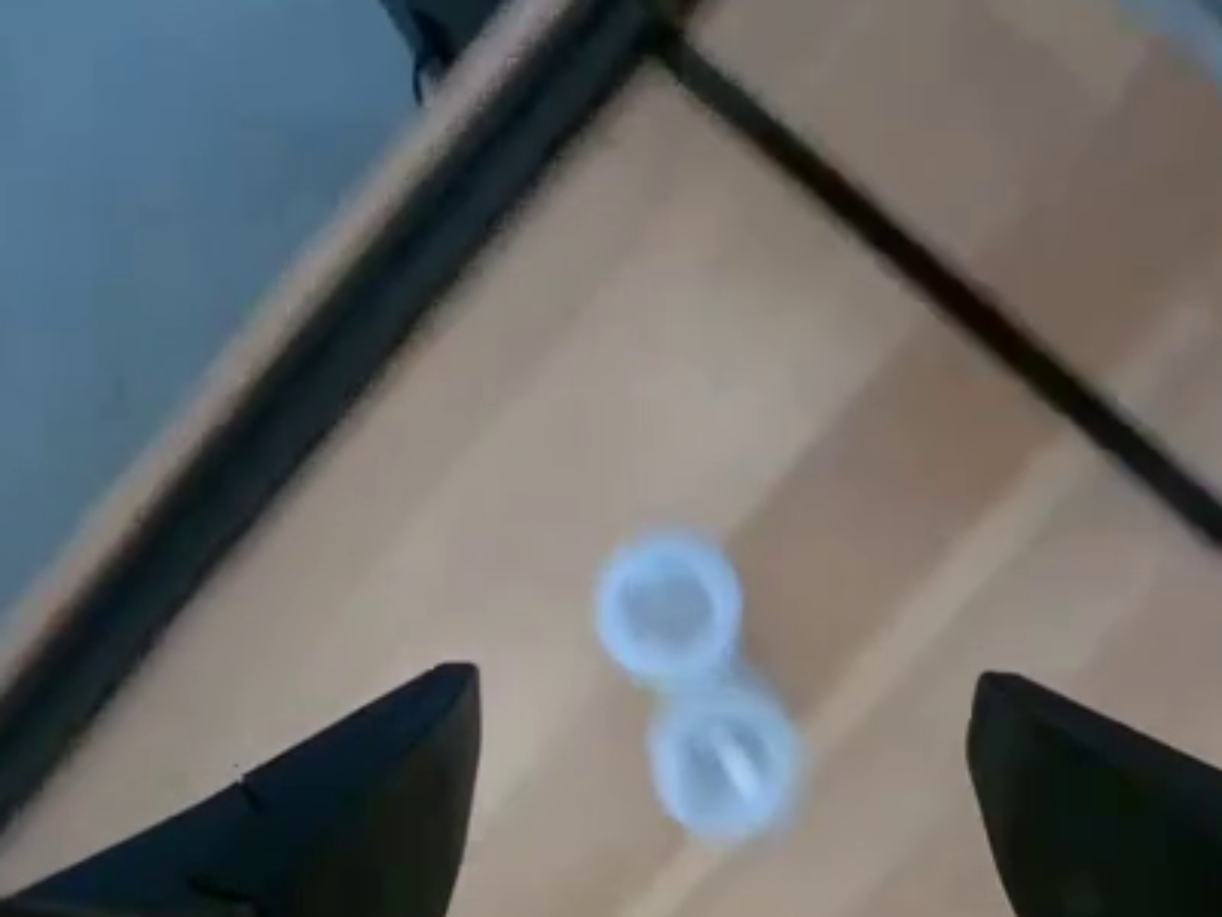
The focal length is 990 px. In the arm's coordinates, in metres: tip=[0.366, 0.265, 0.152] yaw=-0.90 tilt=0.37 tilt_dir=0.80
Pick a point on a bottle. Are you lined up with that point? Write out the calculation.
Bottle: pixel (685, 673)
Spot straight below the gripper: (712, 645)
Gap right in the picture ≈ -0.006 m
Gap up in the picture ≈ -0.006 m
Picture right, in the arm's axes = (cos(yaw), sin(yaw)) = (cos(-0.90), sin(-0.90)) = (0.622, -0.783)
Picture up, in the arm's axes = (-sin(yaw), cos(yaw)) = (0.783, 0.622)
Move = gap right × picture right + gap up × picture up = -0.006 × (0.622, -0.783) + (-0.006) × (0.783, 0.622) = (-0.008, 0.001) m
Goal = tip + move = (0.366, 0.265) + (-0.008, 0.001) = (0.358, 0.266) m
Length of the move = √((-0.008)² + 0.001²) = 0.008 m
Lined up (within 0.02 m)? 0.008 < 0.02, so yes
